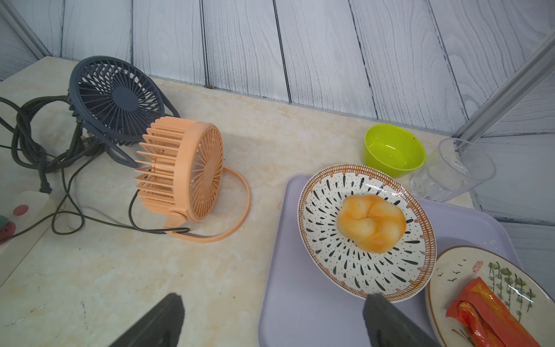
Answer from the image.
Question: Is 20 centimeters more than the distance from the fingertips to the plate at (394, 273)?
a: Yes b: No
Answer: b

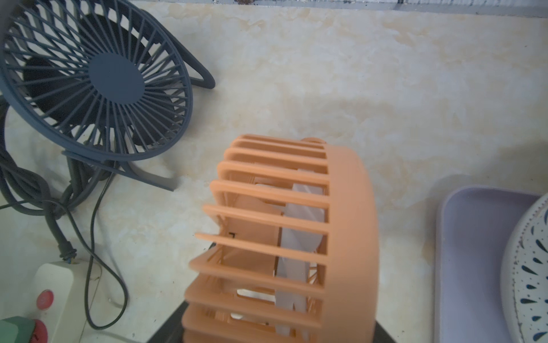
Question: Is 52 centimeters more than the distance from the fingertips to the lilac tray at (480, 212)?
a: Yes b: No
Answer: a

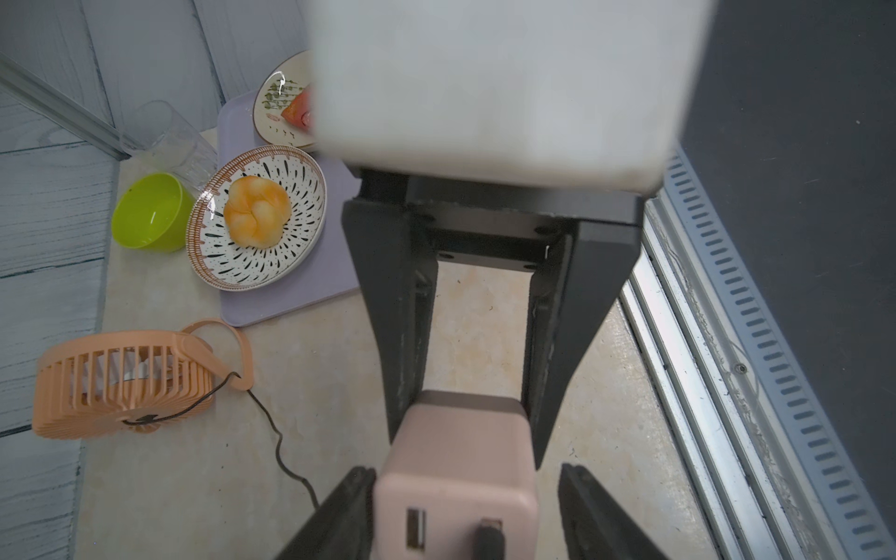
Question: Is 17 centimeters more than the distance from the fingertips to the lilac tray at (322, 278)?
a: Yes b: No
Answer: b

